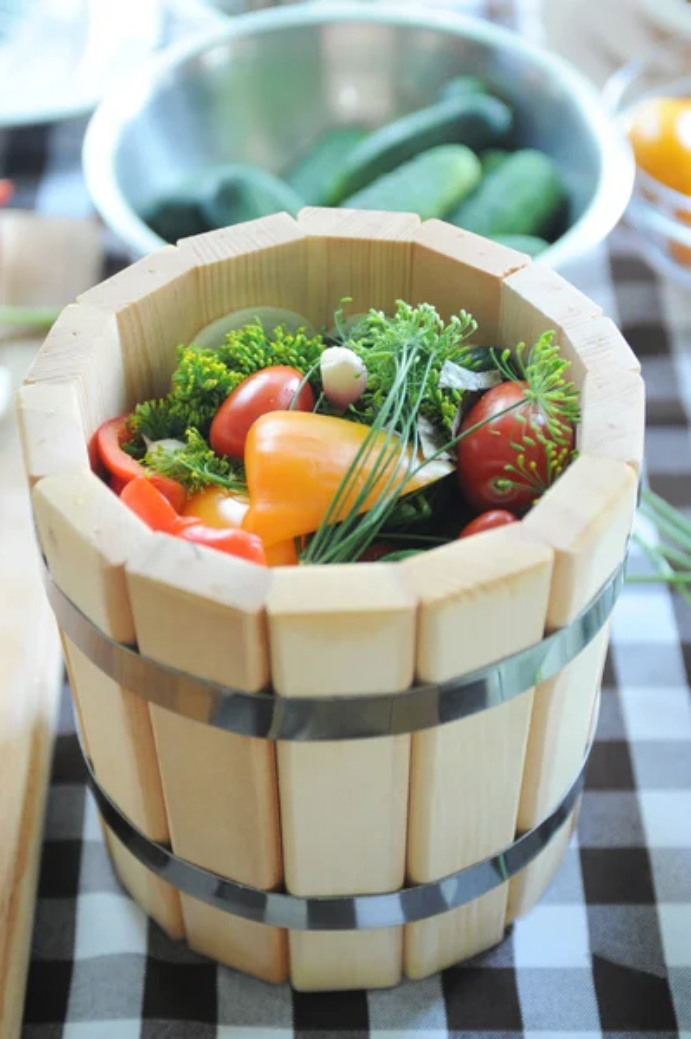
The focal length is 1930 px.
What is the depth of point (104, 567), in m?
0.654
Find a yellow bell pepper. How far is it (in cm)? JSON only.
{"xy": [312, 471], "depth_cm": 71.9}
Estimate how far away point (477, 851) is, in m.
0.757
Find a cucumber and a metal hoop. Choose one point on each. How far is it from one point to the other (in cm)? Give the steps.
Cucumber: at (425, 135), depth ≈ 107.8 cm
Metal hoop: at (335, 707), depth ≈ 66.8 cm
Gap in the image plane ≈ 28.3 cm
Depth gap = 107.8 − 66.8 = 41.0 cm
Straight-line distance = √(gap in the image plane² + depth gap²) = √(28.3² + 41.0²) = 49.8 cm
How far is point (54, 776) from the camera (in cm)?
89.4
